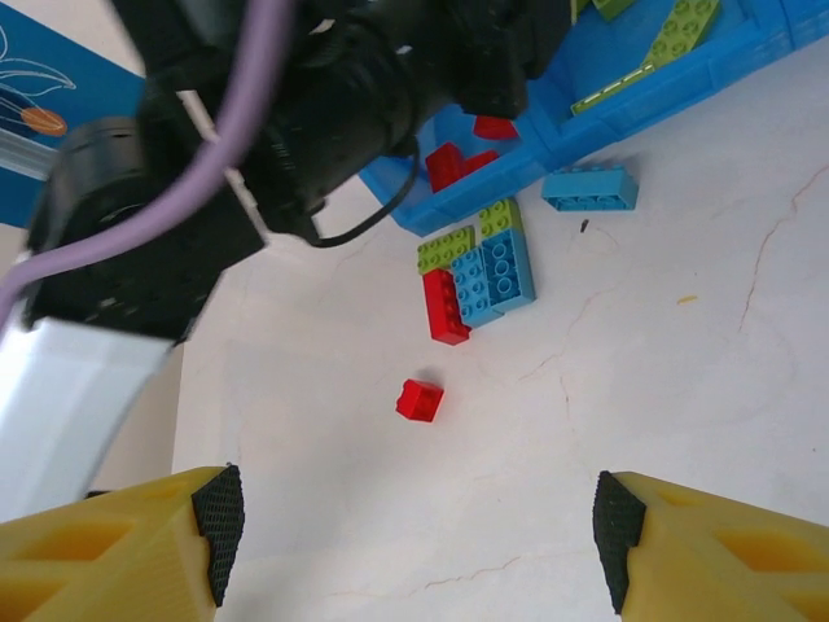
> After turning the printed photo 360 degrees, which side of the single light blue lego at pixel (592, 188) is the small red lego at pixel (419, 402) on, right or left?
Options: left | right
left
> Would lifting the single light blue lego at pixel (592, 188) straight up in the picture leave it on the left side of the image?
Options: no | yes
no
